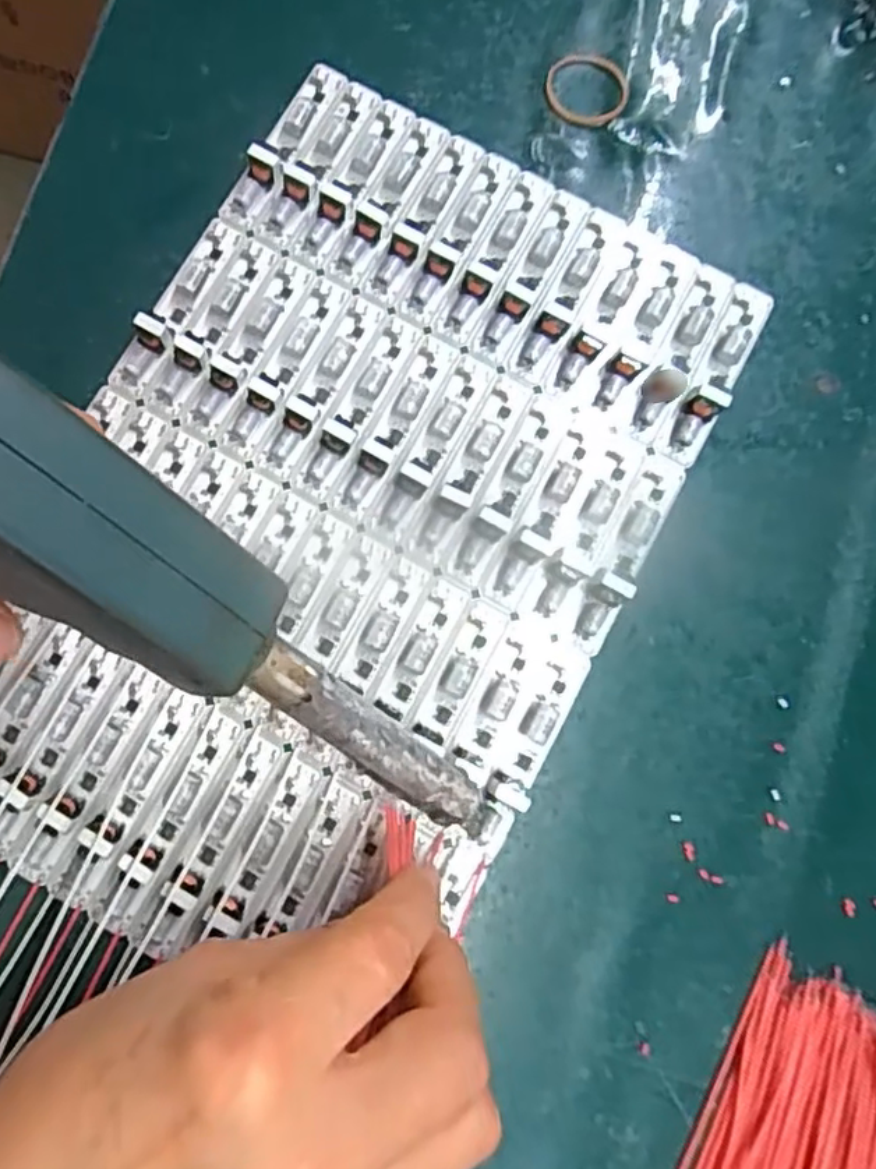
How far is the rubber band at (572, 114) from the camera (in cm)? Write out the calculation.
Endpoints: (542, 91), (630, 91)
True size ≈ 3.4 cm
Size in the image = 630 - 542 = 88 px
Focal length ≈ 780 px
Distance = focal length × true size / size in the image = 780 × 3.4 / 88 = 30.1 cm
